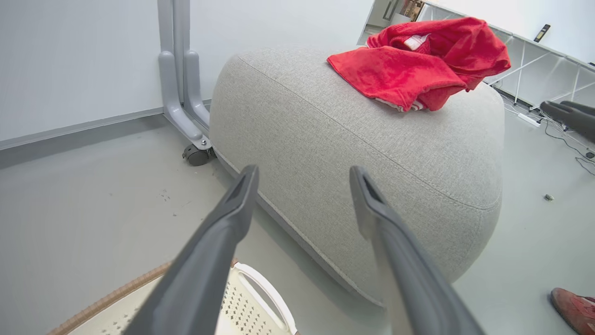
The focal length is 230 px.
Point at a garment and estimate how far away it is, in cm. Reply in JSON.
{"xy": [428, 59], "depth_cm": 34.2}
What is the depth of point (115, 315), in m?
0.260
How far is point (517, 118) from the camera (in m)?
1.971
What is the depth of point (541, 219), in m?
0.871
